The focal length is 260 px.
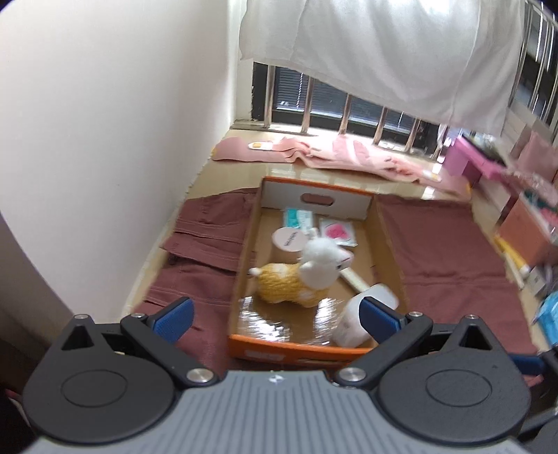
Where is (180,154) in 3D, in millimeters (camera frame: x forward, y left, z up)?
(496, 199, 168)

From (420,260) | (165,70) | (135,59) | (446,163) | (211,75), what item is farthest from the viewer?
(446,163)

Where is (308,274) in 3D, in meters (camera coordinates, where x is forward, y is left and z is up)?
(0.317, -0.039, -0.048)

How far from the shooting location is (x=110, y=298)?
0.31m

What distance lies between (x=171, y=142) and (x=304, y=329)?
1.313 feet

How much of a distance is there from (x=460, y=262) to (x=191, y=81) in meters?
0.70

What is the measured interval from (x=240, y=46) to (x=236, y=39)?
0.13 meters

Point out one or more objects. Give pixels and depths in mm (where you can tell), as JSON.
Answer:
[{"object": "pink heart", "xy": [337, 232]}, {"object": "round pink-lidded tub", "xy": [288, 243], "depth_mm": 396}, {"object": "white curtain", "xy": [384, 45], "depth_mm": 566}, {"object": "teal packet", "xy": [296, 217], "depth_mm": 484}, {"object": "orange-rimmed cardboard box", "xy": [316, 190], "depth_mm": 505}, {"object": "white-and-yellow plush alpaca", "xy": [300, 276], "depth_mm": 330}]

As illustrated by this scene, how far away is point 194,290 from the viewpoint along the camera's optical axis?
371 mm

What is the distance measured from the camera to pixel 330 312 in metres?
0.37

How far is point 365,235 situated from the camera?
507 millimetres

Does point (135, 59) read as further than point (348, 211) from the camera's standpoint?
No

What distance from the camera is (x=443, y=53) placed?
53.2 cm

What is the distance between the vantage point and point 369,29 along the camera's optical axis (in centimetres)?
53.9

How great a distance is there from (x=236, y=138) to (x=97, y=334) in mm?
771

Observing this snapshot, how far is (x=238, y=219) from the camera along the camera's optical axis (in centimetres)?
49.6

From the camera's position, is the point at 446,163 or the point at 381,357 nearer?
the point at 381,357

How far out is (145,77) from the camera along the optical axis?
0.30 m
